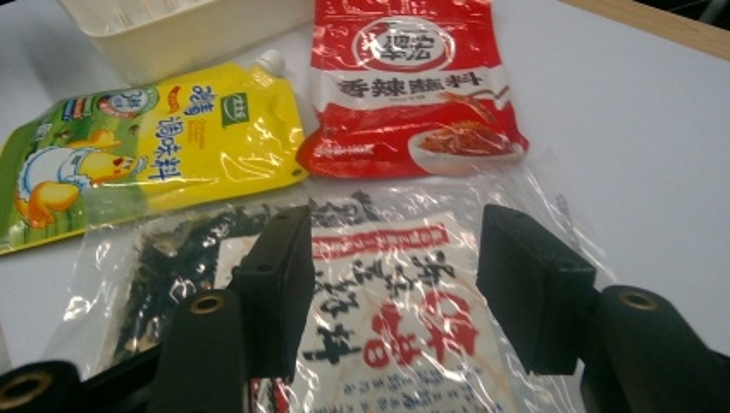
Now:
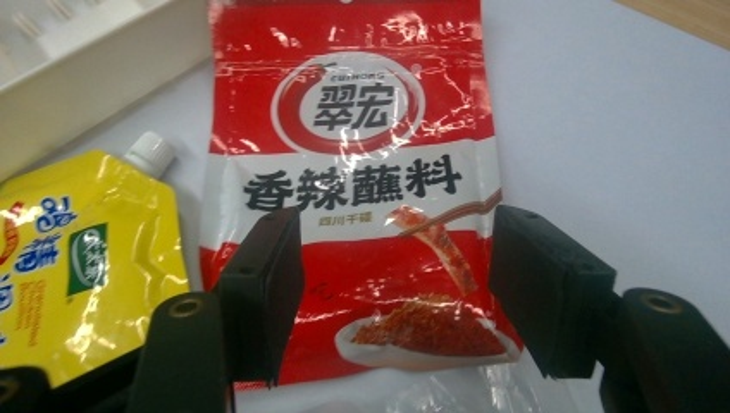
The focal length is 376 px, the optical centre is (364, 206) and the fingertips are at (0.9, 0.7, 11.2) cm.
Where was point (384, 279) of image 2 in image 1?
[436, 118]
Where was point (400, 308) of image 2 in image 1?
[450, 126]
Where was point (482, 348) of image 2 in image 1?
[502, 150]
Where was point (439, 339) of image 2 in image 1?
[474, 145]
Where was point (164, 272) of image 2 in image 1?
[287, 122]
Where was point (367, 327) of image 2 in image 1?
[429, 138]
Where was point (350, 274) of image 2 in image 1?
[413, 116]
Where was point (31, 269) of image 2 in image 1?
[196, 114]
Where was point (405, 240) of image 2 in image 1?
[449, 103]
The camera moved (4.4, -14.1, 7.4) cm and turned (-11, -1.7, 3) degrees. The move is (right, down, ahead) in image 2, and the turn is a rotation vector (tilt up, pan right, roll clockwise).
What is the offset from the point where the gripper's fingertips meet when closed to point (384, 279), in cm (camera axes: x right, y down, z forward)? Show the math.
Match in image 1: (436, 118)
Lens distortion: small
Corrected for the turn = (436, 118) rotated by (11, 1.7, -3) degrees = (446, 32)
Disparity in y = 32 - 279 = -247 px
Pixels from centre = 32 - 206 = -174 px
Depth = (focal length × move down - pixels from centre × move ahead) / disparity = (376 × (-14.1) - (-174) × 7.4) / (-247) = (-5301.6 - (-1287.6)) / (-247) = -4014 / (-247) = 16.3 cm
Right of the camera = (x - centre x) × depth / focal length = (384 - 364) × 16.3 / 376 = 0.9 cm
Down from the camera = (y - centre y) × depth / focal length = (279 - 206) × 16.3 / 376 = 3.2 cm
Offset = (right, down, depth) - fingertips = (0.9, 3.2, 16.3) - (0.9, 0.7, 11.2) = (0.0, 2.5, 5.1) cm
Between the fingers? no
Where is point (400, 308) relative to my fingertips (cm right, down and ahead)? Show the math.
Match in image 1: (450, 126)
Lens distortion: small
Corrected for the turn = (450, 126) rotated by (11, 1.7, -3) degrees = (461, 40)
Disparity in y = 40 - 308 = -268 px
Pixels from centre = 40 - 206 = -166 px
Depth = (focal length × move down - pixels from centre × move ahead) / disparity = (376 × (-14.1) - (-166) × 7.4) / (-268) = (-5301.6 - (-1228.4)) / (-268) = -4073.2 / (-268) = 15.2 cm
Right of the camera = (x - centre x) × depth / focal length = (400 - 364) × 15.2 / 376 = 1.5 cm
Down from the camera = (y - centre y) × depth / focal length = (308 - 206) × 15.2 / 376 = 4.1 cm
Offset = (right, down, depth) - fingertips = (1.5, 4.1, 15.2) - (0.9, 0.7, 11.2) = (0.6, 3.4, 4.0) cm
Between the fingers? no
